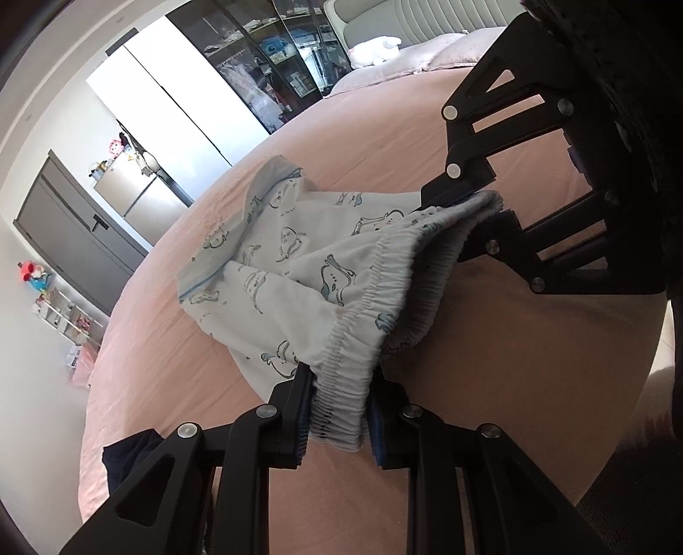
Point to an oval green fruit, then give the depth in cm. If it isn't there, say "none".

none

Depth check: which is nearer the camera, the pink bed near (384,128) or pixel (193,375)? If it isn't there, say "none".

Pixel (193,375)

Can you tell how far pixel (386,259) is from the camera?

9.8 centimetres

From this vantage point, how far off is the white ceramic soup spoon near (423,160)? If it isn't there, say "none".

none

